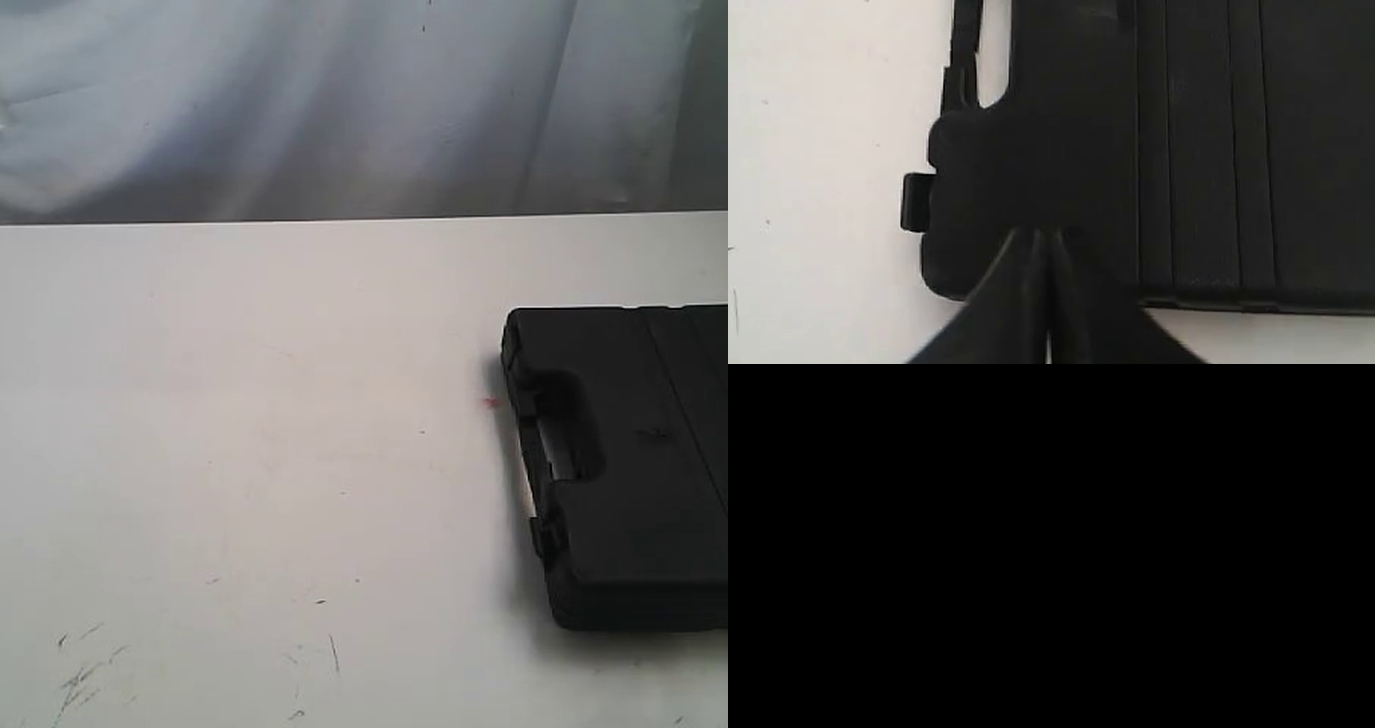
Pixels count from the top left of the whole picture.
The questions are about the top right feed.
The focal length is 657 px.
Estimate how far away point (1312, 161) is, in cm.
26.1
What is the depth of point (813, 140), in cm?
39.4
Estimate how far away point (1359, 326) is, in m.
0.289
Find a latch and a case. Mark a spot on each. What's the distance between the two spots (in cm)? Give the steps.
Latch: at (915, 202), depth ≈ 31.3 cm
Case: at (1212, 38), depth ≈ 28.3 cm
Offset across the image ≈ 15.2 cm
Depth offset = 31.3 − 28.3 = 3.0 cm
Straight-line distance = √(offset across the image² + depth offset²) = √(15.2² + 3.0²) = 15.5 cm
